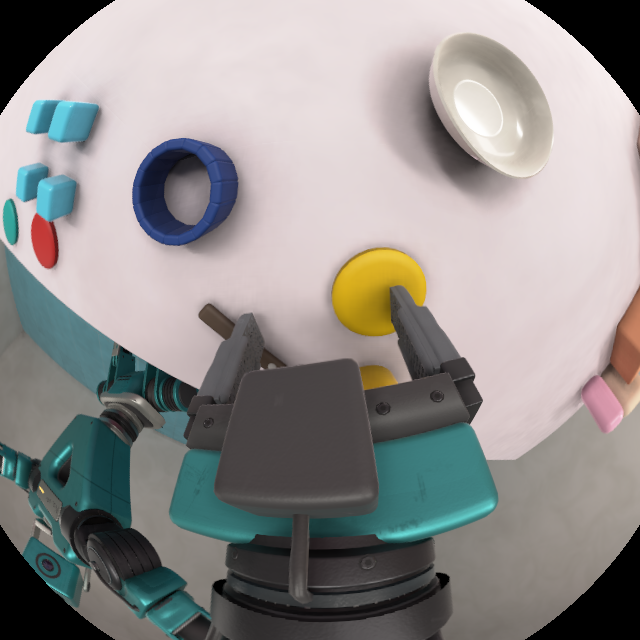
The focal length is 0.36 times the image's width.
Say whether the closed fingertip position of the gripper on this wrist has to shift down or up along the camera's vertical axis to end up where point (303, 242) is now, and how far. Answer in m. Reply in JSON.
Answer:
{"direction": "up", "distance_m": 0.048}

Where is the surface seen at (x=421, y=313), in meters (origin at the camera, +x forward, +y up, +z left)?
(0.113, 0.003, -0.054)

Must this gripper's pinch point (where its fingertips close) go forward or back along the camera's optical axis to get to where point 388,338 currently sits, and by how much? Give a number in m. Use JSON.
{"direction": "forward", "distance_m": 0.032}

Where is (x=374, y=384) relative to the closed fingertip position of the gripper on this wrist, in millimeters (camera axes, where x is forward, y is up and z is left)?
(24, -56, -43)

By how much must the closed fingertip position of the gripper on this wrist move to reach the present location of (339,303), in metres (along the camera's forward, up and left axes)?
(0.002, 0.009, -0.012)

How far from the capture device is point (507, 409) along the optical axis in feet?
0.966

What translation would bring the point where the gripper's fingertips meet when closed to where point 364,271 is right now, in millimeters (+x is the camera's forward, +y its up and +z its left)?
(-12, 29, -27)

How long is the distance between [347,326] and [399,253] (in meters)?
0.066

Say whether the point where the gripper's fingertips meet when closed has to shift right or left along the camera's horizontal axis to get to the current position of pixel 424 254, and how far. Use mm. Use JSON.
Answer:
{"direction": "right", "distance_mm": 73}

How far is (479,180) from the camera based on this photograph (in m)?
0.113

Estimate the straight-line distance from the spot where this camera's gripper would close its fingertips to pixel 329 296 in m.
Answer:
0.018

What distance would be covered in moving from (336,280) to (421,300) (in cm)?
6.6

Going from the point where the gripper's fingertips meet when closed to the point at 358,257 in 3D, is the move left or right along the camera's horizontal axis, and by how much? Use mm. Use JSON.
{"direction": "right", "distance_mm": 23}

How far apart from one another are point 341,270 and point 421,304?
0.067 meters

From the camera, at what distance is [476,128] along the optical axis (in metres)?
0.087

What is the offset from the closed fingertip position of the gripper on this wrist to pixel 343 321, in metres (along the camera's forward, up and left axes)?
(0.012, -0.004, -0.015)

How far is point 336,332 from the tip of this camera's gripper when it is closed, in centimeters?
3.2

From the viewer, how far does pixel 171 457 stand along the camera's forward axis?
200.0cm

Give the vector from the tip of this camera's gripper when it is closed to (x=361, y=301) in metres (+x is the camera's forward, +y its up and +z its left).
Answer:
(0.001, 0.010, -0.027)

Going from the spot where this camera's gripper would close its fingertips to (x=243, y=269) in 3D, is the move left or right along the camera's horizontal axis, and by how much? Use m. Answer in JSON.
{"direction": "left", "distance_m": 0.056}
